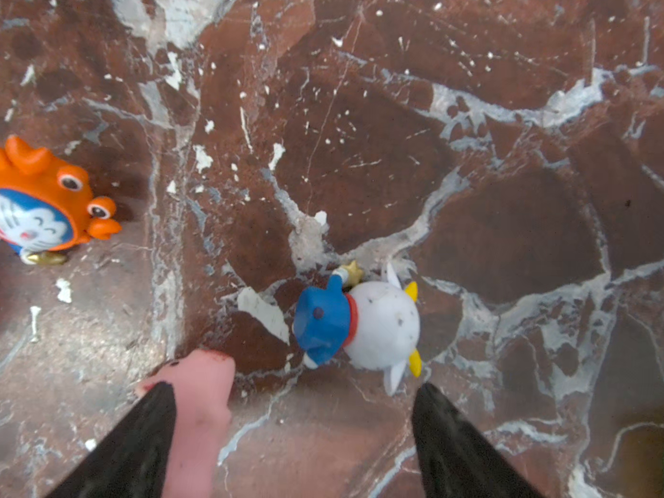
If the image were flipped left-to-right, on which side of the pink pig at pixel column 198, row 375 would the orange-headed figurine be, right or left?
right

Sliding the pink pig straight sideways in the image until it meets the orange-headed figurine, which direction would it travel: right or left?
left

